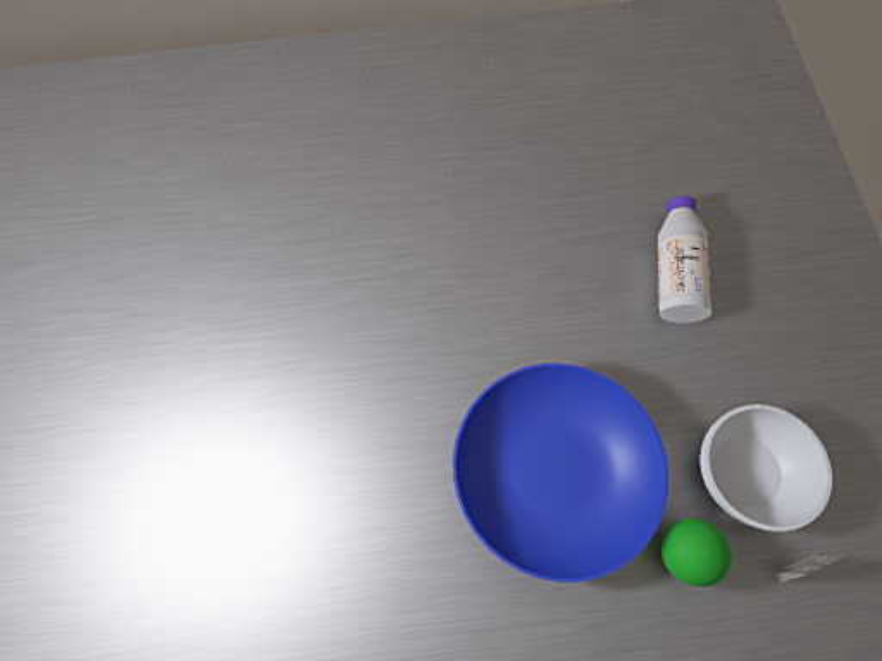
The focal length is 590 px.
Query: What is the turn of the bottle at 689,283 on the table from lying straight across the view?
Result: 84 deg.
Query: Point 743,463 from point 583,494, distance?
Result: 15.7 cm.
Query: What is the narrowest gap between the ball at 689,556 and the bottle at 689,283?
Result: 19.7 cm.
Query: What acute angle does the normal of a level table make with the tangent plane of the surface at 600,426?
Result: 56 deg.
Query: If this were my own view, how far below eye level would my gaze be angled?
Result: 70 deg.
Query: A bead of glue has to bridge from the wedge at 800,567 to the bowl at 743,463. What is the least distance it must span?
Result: 3.2 cm.
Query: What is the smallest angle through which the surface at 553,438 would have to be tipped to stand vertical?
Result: 89 deg.
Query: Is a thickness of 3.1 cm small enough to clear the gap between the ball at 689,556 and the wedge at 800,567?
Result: Yes.
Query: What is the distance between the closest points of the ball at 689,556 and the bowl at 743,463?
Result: 1.7 cm.
